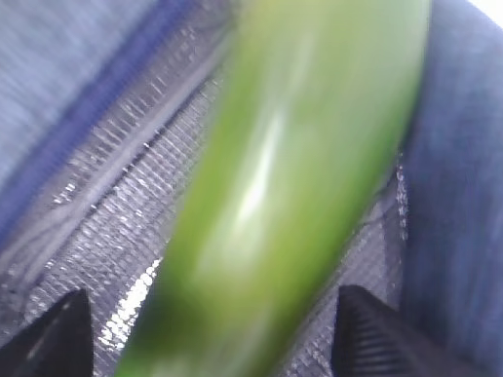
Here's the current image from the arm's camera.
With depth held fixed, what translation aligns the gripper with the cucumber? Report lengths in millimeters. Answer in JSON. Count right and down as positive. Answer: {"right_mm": 19, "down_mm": -49}
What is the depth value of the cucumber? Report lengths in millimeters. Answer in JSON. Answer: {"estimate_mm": 98}
